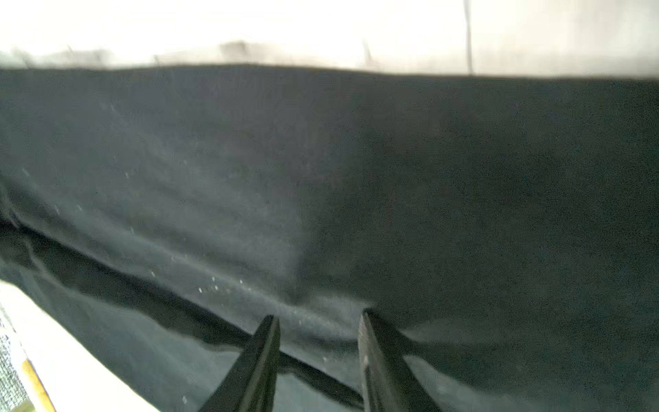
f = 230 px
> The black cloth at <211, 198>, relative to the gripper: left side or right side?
Left.
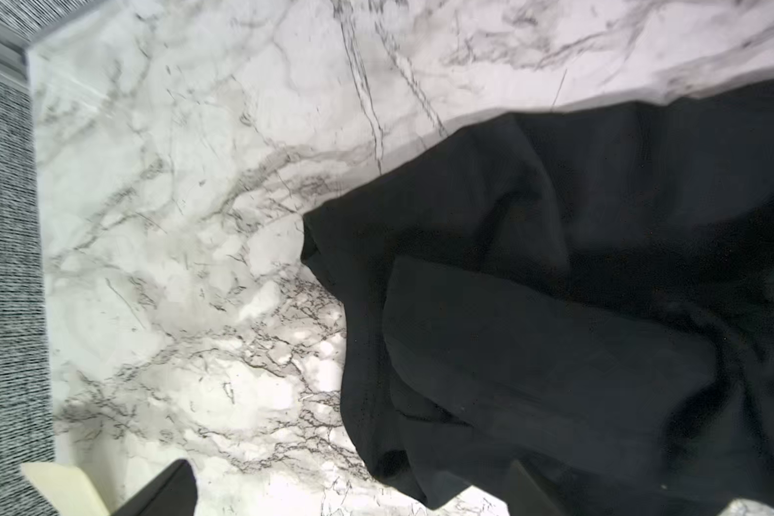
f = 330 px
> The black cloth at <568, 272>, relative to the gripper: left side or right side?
Right.
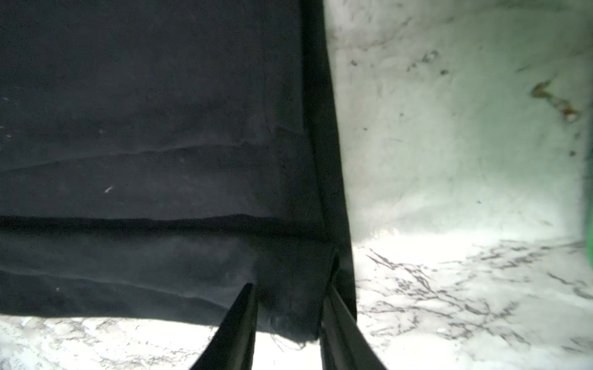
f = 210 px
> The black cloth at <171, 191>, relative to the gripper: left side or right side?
Left.
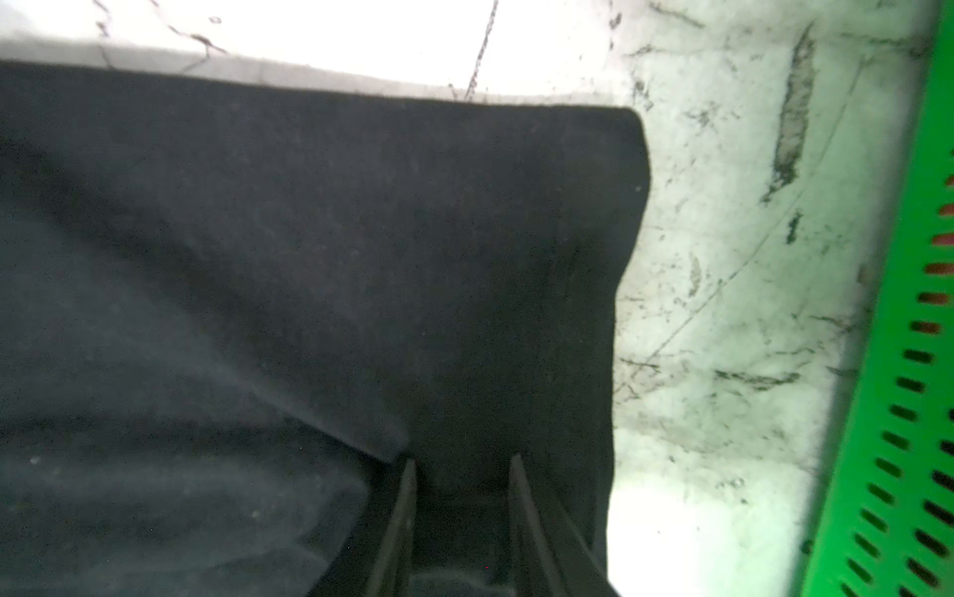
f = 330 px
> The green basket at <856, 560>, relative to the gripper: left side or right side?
Right.
